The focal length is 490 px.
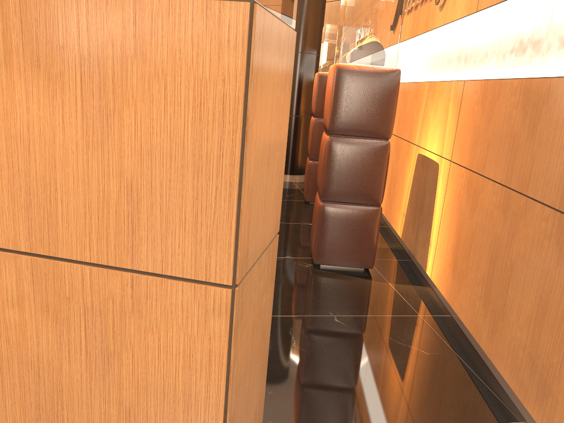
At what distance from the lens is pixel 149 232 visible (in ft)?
3.10

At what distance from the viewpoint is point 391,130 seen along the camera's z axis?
3.44 metres

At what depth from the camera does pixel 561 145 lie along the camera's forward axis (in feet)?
6.37

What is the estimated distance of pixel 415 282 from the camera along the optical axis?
360 cm

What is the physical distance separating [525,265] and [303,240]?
239 cm

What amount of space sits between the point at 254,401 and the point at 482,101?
2219mm

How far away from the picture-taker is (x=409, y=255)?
420 cm

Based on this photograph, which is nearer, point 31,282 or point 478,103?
point 31,282

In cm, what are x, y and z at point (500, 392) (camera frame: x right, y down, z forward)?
(104, 86, 231)

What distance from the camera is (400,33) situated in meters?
3.30

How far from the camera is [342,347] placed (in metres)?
2.60

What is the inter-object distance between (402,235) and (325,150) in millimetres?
1251

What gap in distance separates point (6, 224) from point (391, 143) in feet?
14.5

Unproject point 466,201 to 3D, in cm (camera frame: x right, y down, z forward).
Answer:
(109, -6, 288)

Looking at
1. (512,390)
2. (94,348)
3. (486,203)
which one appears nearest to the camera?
(94,348)

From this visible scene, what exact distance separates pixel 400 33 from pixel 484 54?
682mm

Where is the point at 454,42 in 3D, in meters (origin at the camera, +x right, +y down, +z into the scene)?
(1.18, -1.16, 3.35)

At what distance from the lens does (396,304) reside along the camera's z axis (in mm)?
3191

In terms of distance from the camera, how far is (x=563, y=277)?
72.8 inches

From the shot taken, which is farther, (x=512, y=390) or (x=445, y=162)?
(x=445, y=162)

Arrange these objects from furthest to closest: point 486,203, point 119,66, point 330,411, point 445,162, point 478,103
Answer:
point 445,162 > point 478,103 > point 486,203 > point 330,411 > point 119,66

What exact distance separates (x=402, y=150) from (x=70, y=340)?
12.8ft
